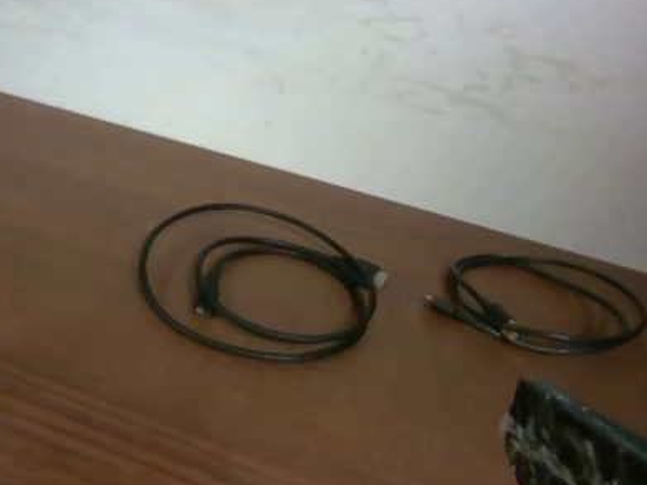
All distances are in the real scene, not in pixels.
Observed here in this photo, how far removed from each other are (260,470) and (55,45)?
1.741ft

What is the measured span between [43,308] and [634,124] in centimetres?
57.6

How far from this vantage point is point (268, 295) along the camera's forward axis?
42.2cm

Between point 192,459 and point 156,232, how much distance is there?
0.218 m

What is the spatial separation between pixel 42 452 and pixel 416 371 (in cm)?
24.8

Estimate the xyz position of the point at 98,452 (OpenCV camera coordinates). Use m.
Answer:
(-0.116, 0.109, 0.267)

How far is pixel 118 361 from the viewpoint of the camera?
0.321m

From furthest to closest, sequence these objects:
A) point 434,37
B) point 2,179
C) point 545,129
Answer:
point 545,129 > point 434,37 > point 2,179

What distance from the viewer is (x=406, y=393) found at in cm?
37.5

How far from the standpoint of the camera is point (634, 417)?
0.425m

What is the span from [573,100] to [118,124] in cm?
49.9

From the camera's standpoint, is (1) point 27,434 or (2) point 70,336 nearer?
(1) point 27,434

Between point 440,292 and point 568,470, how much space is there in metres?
0.418

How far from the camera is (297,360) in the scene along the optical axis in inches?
14.40

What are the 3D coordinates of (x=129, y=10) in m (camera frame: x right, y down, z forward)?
(-0.212, -0.254, 0.554)

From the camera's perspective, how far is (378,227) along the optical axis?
0.572 metres

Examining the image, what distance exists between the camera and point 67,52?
22.80 inches

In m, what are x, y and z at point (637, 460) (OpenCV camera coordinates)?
(0.038, 0.027, 0.074)

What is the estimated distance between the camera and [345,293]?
1.489 ft

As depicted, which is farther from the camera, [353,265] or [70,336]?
[353,265]

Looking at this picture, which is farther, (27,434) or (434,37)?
(434,37)

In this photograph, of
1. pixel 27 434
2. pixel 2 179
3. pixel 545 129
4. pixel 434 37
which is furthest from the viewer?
pixel 545 129

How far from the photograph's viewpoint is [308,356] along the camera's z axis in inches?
14.57
